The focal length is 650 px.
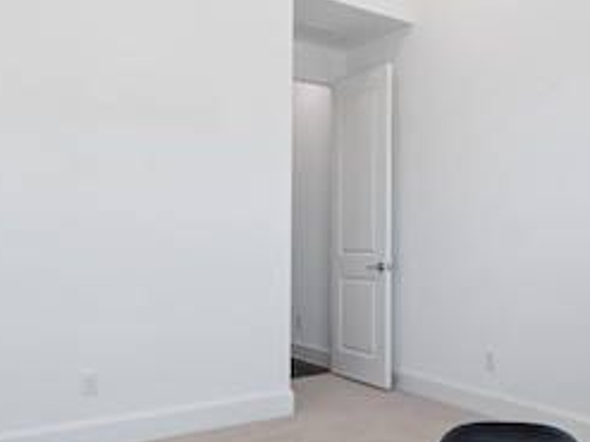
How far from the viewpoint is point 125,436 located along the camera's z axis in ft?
12.5

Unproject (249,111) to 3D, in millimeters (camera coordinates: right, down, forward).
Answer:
(-230, -677, 4200)

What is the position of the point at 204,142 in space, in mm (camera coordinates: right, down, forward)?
(-484, -463, 4085)

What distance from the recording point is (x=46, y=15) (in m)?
3.71

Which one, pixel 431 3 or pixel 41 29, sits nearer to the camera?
pixel 41 29

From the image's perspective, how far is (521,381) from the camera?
148 inches

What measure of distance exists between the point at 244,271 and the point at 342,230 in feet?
4.79

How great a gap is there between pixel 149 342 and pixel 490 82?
103 inches

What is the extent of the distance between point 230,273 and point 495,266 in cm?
166

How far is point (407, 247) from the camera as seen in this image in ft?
15.8

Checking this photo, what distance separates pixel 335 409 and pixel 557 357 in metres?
1.55

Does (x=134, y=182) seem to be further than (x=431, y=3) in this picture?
No

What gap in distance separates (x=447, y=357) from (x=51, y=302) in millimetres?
2440

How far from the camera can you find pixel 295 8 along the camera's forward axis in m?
4.73

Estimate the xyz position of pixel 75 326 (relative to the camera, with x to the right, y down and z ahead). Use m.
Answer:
(-1.10, 0.56, 3.75)

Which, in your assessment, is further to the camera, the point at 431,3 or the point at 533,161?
the point at 431,3

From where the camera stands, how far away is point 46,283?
3.69 m

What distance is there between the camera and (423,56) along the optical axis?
4725mm

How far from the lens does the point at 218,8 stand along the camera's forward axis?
4.13 m

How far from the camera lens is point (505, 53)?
13.1 feet

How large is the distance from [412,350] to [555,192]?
69.1 inches
